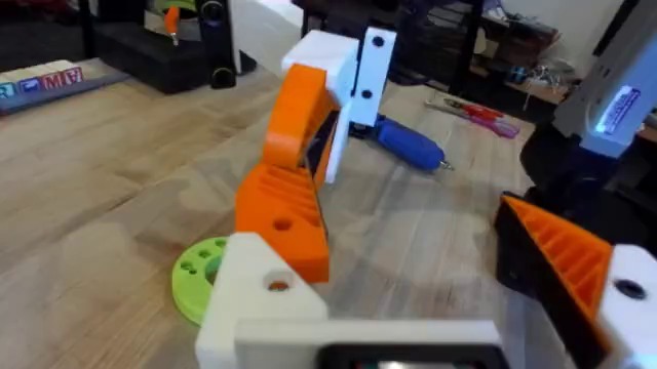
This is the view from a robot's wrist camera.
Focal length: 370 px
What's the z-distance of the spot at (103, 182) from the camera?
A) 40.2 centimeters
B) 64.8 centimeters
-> A
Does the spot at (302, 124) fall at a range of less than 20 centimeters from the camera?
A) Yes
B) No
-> A
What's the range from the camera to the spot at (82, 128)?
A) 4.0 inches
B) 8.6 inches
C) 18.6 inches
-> C
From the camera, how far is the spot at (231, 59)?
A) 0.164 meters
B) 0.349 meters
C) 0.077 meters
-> B
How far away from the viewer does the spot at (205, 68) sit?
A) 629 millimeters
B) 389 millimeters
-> A
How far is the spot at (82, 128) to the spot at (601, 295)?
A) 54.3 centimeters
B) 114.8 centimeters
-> A
